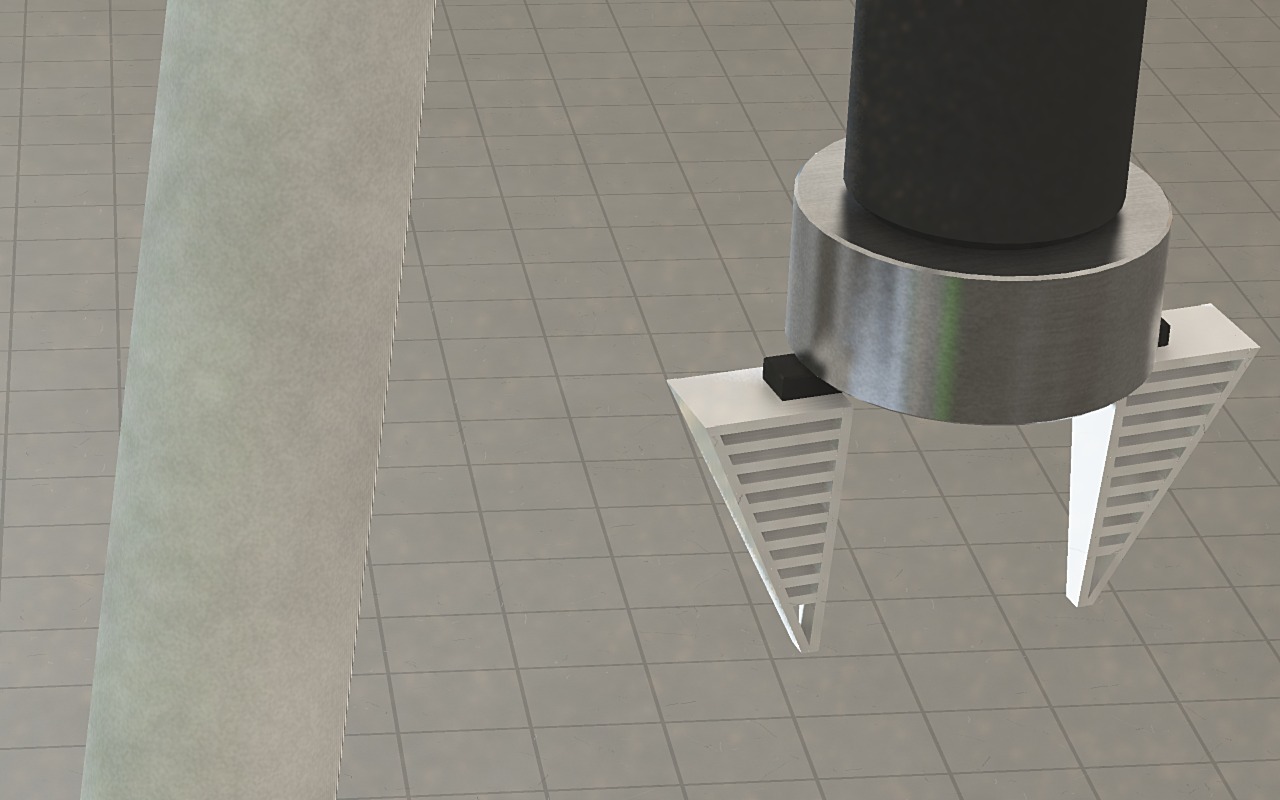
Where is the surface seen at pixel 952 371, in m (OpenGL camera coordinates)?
(0.067, 0.006, -0.824)

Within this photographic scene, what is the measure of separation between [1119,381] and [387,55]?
258 millimetres

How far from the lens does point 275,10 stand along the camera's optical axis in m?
0.626

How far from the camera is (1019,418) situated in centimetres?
82.9

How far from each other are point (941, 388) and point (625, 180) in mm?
1029

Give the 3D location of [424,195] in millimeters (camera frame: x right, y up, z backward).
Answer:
(-103, 97, -1820)

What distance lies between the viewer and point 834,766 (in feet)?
4.237

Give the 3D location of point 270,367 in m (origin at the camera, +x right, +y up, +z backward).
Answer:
(-0.062, 0.005, -0.640)

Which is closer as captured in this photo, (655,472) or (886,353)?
(886,353)

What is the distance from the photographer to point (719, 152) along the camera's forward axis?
1.890 metres

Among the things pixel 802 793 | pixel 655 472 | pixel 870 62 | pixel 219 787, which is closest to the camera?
pixel 219 787

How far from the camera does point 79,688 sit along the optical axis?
4.368 ft

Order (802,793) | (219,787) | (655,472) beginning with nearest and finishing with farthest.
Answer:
(219,787) → (802,793) → (655,472)

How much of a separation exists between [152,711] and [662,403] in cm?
93.7

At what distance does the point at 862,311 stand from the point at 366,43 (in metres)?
0.221

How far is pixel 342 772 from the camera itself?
1.279 metres

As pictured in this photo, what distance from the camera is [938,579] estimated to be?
1432mm

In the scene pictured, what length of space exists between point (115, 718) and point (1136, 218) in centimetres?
28.6

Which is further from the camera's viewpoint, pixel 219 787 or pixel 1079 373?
pixel 1079 373

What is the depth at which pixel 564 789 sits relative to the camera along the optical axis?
50.06 inches

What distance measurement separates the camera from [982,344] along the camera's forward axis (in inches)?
32.30

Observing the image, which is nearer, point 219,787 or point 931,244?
point 219,787
